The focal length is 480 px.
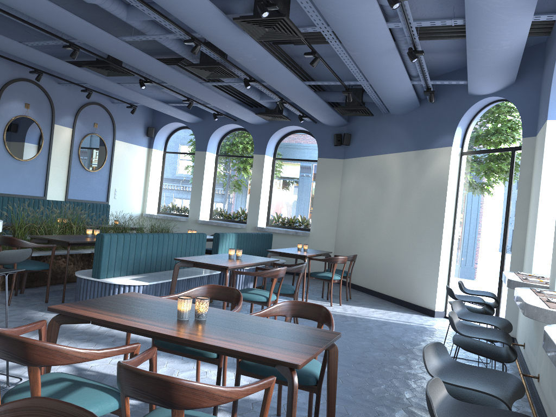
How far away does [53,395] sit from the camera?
212cm

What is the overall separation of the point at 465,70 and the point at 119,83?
6114 millimetres

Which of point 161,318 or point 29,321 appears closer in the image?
point 161,318

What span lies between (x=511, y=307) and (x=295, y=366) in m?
5.16

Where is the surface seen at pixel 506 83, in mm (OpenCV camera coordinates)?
(3062, -1671, 6458)

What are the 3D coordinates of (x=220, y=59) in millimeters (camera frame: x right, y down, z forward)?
(-863, -2224, 7184)

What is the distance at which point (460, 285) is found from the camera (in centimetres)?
497

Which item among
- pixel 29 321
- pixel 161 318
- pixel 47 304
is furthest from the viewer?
pixel 47 304

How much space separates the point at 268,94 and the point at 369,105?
2289 millimetres

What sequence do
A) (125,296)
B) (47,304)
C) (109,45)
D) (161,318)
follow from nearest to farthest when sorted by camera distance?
(161,318), (125,296), (47,304), (109,45)

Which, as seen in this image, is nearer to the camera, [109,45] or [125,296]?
[125,296]

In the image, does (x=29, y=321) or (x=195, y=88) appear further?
(x=195, y=88)

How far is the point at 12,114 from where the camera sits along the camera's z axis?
8.82m

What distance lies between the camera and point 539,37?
605cm

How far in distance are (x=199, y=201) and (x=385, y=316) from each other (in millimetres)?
6154

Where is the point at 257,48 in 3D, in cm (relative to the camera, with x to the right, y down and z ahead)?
(-27, -205, 614)

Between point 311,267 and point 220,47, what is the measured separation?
587 centimetres

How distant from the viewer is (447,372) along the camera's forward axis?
7.18 feet

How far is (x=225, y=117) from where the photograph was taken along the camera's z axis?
11.7 meters

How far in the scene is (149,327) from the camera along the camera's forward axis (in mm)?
2379

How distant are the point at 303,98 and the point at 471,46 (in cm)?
344

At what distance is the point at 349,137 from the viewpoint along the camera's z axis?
10.3 m

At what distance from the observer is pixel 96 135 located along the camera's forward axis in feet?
35.3
